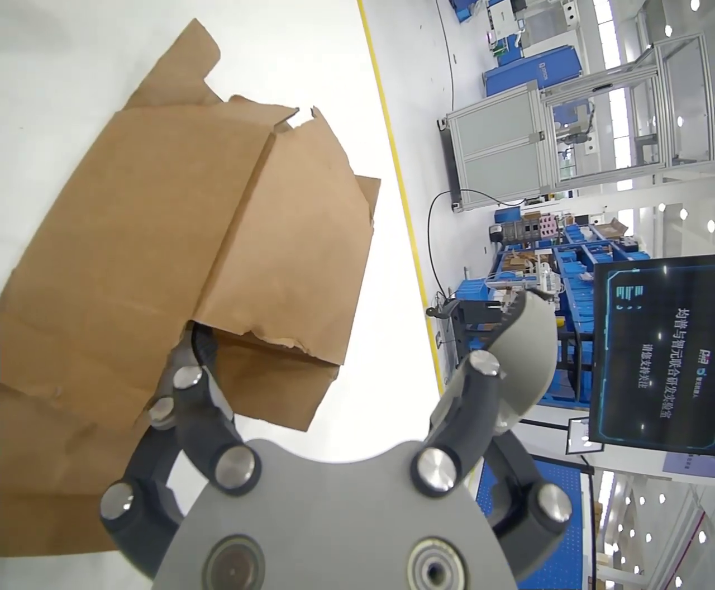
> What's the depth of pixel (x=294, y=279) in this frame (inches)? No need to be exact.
5 in
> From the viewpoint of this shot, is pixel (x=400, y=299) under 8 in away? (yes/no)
No
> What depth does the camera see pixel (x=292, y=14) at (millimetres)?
222 mm
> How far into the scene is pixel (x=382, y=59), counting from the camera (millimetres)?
1803 mm
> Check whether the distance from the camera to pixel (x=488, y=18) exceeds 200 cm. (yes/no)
Yes
